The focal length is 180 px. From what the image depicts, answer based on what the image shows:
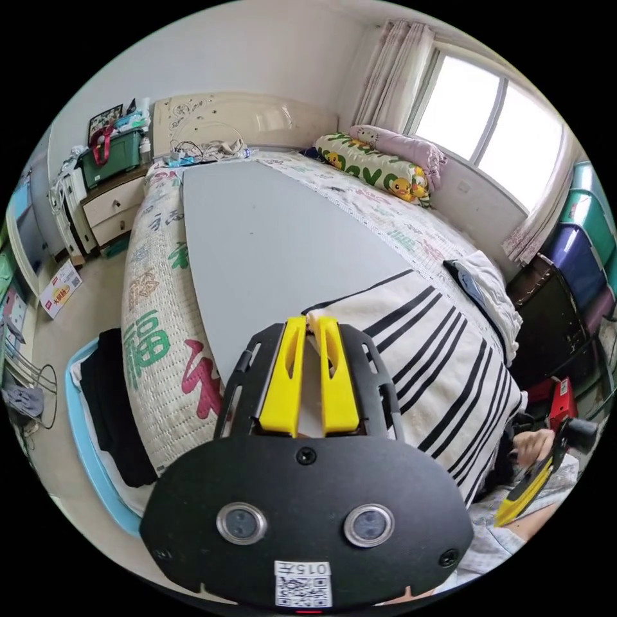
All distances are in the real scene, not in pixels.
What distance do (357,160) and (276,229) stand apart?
74.07 inches

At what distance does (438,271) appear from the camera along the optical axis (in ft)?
2.38

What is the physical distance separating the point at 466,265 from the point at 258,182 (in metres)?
1.25

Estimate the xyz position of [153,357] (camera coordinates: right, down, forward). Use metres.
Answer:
(-0.315, 0.087, 0.276)

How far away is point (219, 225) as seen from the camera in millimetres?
532

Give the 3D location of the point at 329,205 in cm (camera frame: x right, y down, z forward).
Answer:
(9.7, -56.3, 83.5)

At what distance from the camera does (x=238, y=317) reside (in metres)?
0.35

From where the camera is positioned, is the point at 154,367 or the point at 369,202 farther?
the point at 369,202

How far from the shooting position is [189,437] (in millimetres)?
218

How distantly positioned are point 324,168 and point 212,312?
6.807 feet

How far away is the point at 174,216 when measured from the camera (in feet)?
1.88

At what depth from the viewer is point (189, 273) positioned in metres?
0.42

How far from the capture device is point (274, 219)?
0.62 metres

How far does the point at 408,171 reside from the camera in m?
1.35

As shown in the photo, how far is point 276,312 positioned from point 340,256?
0.31 metres

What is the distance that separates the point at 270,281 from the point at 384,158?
211.7 cm

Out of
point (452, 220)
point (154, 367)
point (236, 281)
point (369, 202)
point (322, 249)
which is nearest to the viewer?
point (154, 367)

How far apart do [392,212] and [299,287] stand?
1098 mm

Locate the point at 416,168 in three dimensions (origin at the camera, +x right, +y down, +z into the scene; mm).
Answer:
(1126, -1553, 1352)

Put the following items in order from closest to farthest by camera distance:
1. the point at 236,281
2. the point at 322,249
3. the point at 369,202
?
1. the point at 236,281
2. the point at 322,249
3. the point at 369,202

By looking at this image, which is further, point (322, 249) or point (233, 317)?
point (322, 249)

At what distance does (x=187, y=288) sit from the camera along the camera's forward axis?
1.286 feet

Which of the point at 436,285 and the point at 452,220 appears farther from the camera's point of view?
the point at 452,220
